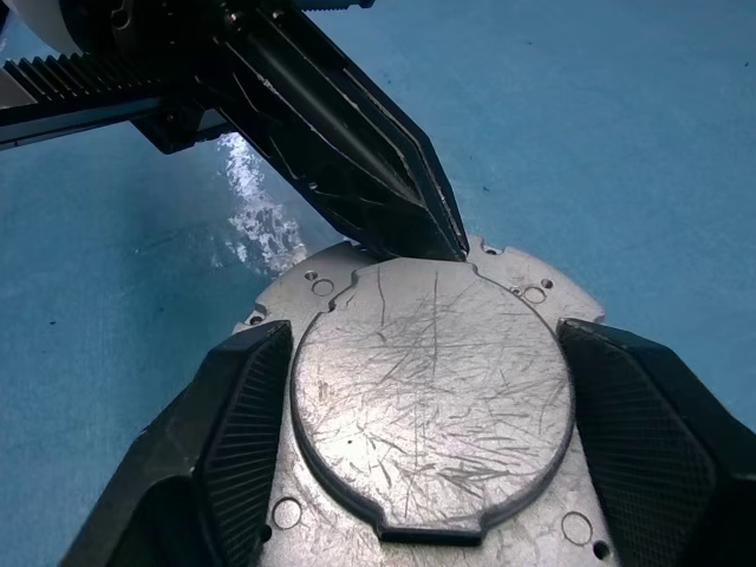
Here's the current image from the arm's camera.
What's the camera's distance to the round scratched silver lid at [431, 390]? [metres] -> That's 0.090m.
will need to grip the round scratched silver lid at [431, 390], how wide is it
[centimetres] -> Something like 5.3cm.
